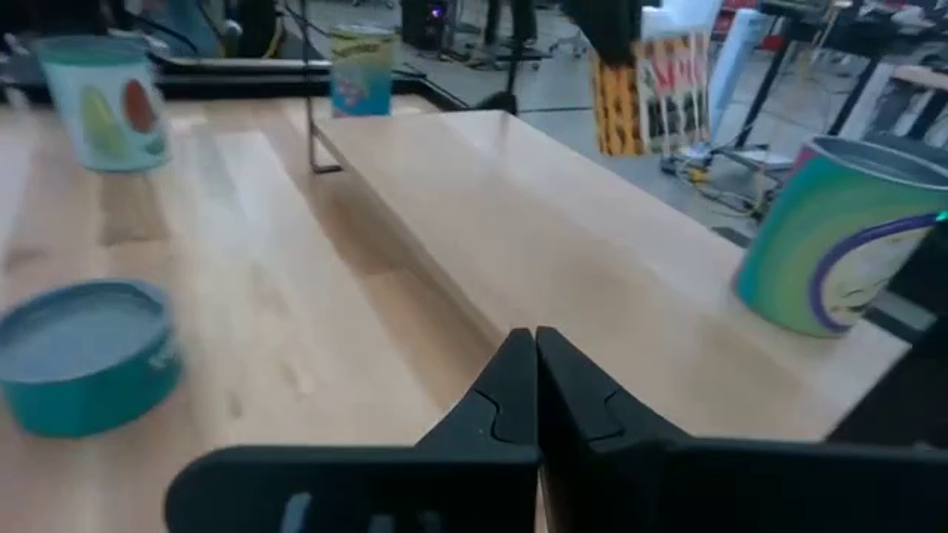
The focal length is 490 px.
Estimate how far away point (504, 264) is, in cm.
27.2
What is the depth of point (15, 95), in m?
0.45
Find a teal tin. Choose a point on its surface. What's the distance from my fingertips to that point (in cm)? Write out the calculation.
Where the fingertips would meet: at (528, 354), depth ≈ 10.9 cm
Teal tin: at (861, 206), depth ≈ 21.4 cm
Ahead = object depth - fingertip depth = 21.4 - 10.9 = 10.5 cm
Right of the fingertips ≈ 15.9 cm
Down from the fingertips ≈ -4.8 cm
Total distance = √(ahead² + right² + down²) = √(10.5² + 15.9² + (-4.8)²) = 19.6 cm
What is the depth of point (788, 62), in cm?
316.0
